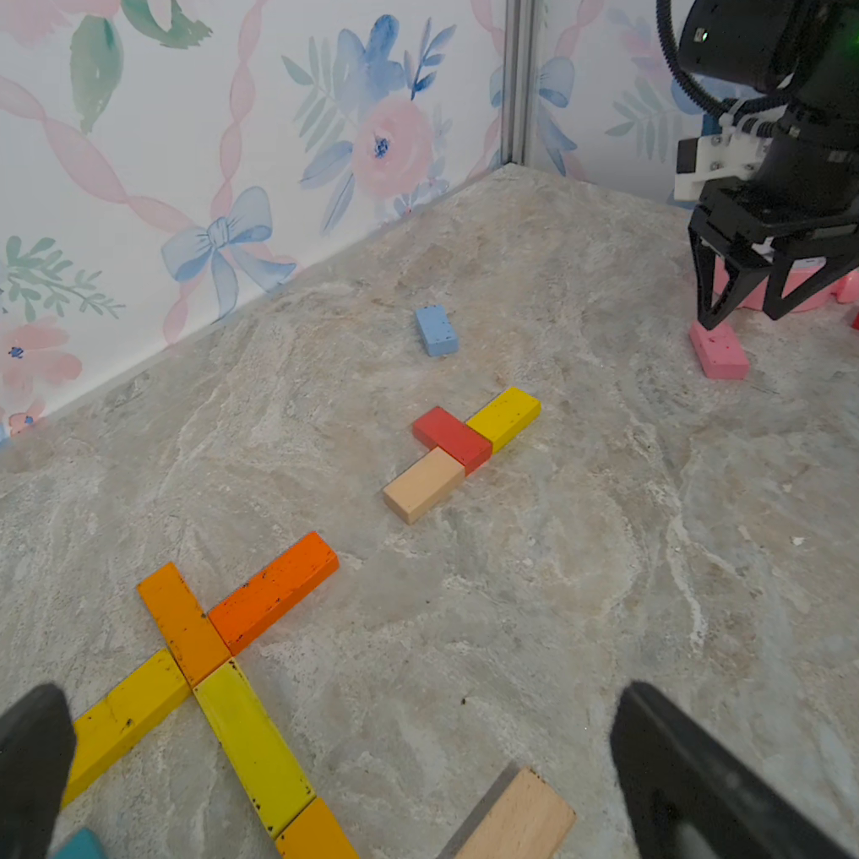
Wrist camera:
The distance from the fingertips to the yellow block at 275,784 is 25.1 centimetres.
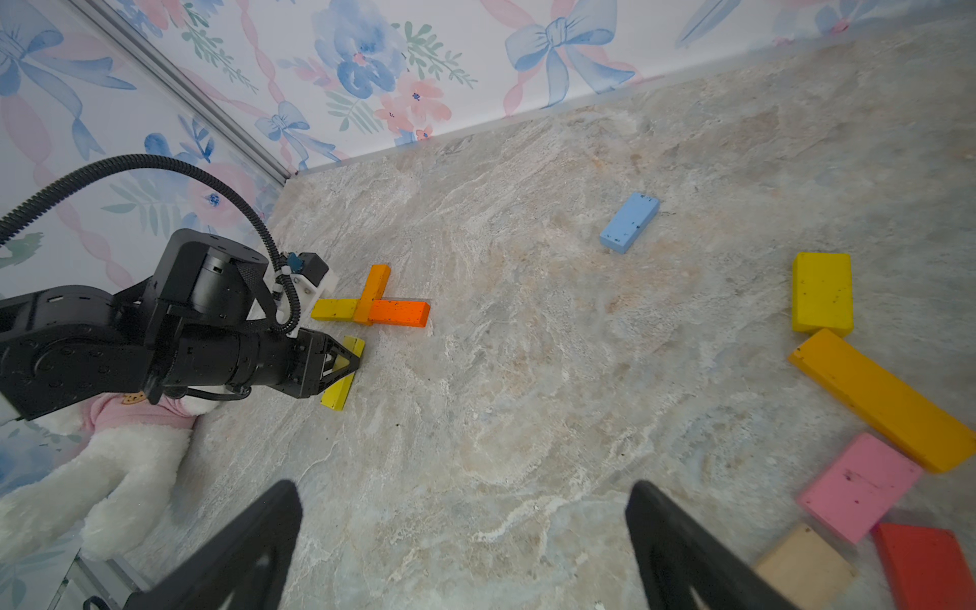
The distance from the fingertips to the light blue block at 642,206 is 36.2 centimetres.
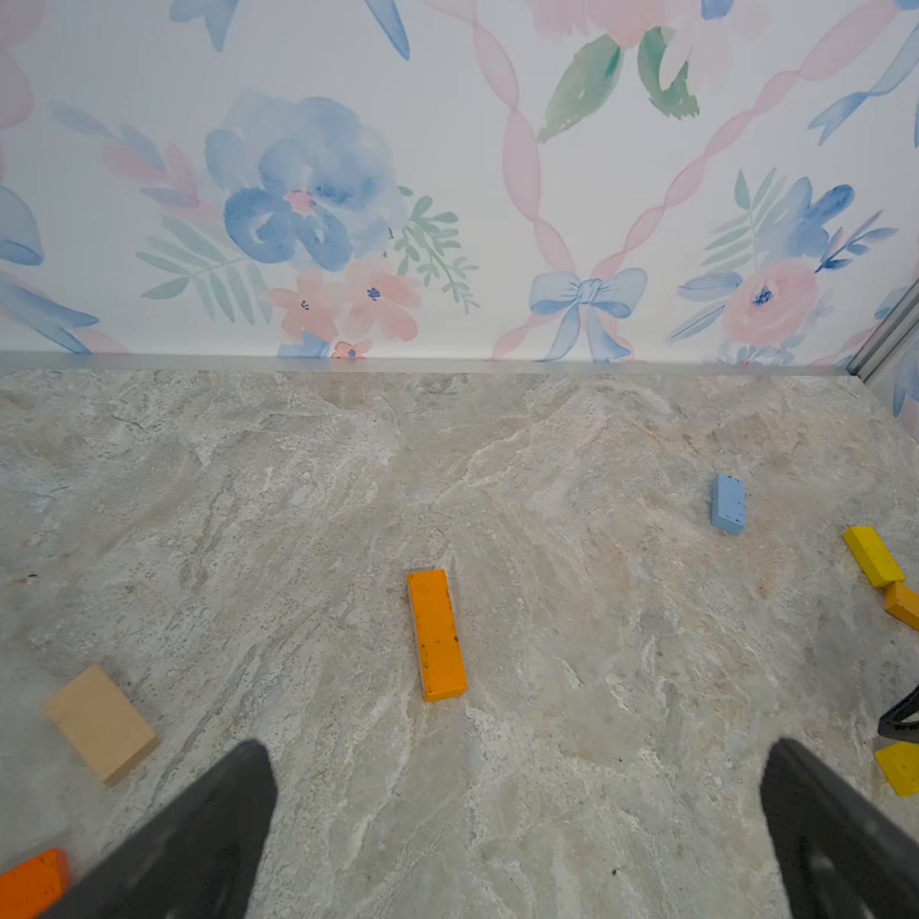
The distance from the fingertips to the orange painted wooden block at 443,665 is 27.0 centimetres.
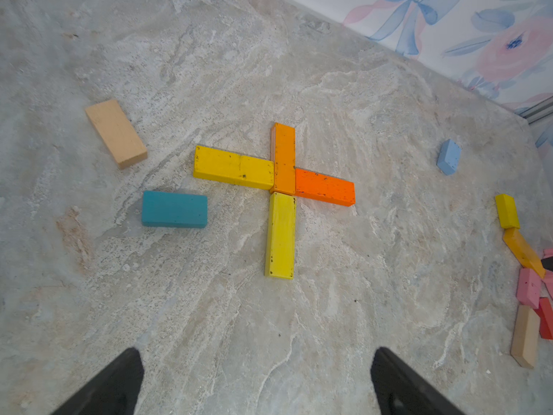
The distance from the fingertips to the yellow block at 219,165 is 19.6 centimetres.
